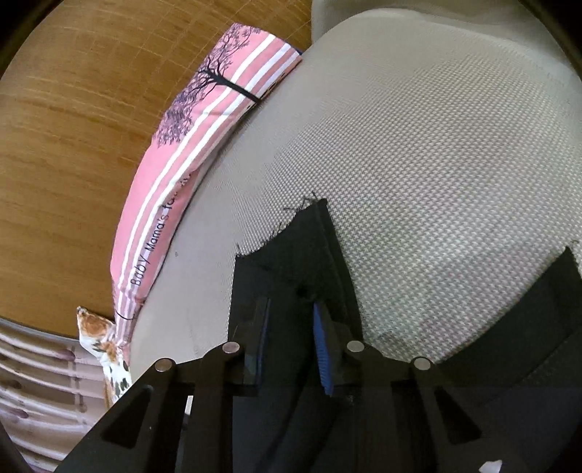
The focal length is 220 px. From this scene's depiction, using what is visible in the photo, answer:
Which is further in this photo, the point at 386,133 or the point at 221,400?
the point at 386,133

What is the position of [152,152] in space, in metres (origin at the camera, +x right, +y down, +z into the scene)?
(-0.204, -0.142, 0.270)

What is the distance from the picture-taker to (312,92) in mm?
180

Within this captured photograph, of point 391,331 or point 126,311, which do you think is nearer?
point 391,331

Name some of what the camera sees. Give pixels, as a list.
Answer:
- wooden headboard [72,108]

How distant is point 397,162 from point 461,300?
0.082m

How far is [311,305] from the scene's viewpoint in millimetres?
130

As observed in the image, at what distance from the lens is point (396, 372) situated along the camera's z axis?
0.209 ft

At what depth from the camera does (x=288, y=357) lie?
5.13 inches

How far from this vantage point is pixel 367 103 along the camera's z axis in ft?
0.435

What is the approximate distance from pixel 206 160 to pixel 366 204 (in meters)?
0.233

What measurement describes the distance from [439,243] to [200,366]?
113mm

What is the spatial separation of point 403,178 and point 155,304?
1.478 feet

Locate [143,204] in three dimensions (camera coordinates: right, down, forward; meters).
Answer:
(-0.223, -0.065, 0.286)

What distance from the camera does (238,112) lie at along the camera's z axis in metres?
0.229

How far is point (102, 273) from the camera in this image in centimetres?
55.6

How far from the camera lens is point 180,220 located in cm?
34.2

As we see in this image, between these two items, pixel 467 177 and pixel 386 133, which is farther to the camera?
pixel 386 133
